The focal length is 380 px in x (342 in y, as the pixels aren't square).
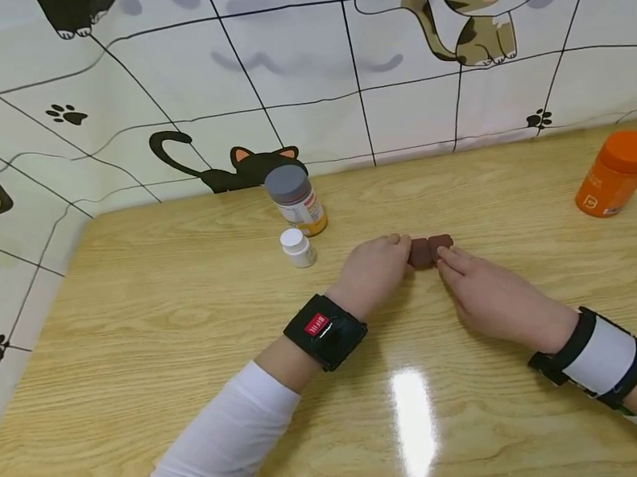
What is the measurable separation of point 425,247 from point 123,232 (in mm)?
468

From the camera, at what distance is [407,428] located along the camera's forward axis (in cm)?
36.7

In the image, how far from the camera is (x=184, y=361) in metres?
0.48

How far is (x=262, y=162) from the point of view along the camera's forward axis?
1.855ft

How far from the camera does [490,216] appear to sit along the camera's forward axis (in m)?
0.47

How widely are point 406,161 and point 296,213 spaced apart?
20.7cm

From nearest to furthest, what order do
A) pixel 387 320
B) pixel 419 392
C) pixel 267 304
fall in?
1. pixel 419 392
2. pixel 387 320
3. pixel 267 304

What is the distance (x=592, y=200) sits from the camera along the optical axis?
0.42 metres

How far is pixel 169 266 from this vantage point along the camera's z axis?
22.16 inches

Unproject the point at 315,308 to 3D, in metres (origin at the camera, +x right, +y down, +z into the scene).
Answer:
(-0.003, 0.074, 0.369)

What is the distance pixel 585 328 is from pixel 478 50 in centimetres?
33.2

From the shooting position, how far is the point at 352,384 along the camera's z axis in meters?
0.41

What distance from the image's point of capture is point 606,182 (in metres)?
0.39

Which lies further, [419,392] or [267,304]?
[267,304]

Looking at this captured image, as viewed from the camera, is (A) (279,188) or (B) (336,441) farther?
(A) (279,188)

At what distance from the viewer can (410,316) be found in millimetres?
429

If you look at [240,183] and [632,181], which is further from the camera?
[240,183]

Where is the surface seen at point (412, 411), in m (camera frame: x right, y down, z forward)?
(0.093, 0.188, 0.373)

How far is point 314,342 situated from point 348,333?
1.28 inches

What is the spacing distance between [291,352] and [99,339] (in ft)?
1.03

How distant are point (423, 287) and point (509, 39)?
0.32 meters

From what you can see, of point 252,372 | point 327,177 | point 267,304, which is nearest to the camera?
point 252,372

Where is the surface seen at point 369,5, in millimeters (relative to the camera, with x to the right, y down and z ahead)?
(48, -242, 345)
